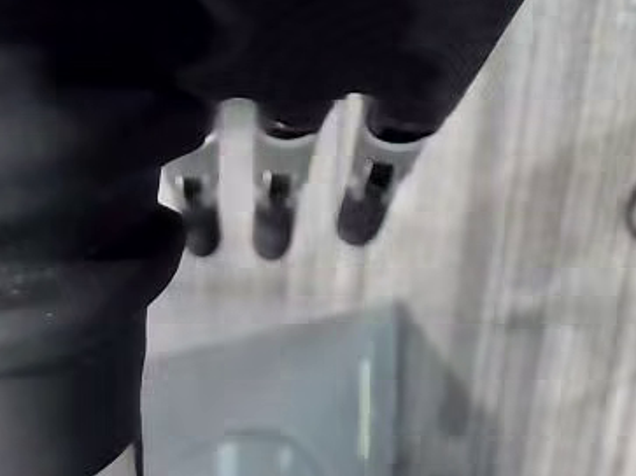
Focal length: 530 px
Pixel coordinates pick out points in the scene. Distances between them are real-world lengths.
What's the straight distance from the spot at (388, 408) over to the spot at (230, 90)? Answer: That's roughly 21 inches.
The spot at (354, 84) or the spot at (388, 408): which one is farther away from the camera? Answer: Looks like the spot at (388, 408).
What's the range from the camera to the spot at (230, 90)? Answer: Maybe 3 inches.
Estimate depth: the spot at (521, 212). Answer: It's about 24 inches away.
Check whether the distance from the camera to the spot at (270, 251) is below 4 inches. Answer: no
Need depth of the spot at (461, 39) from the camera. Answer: About 3 inches from the camera.
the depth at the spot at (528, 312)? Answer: Looks like 24 inches.
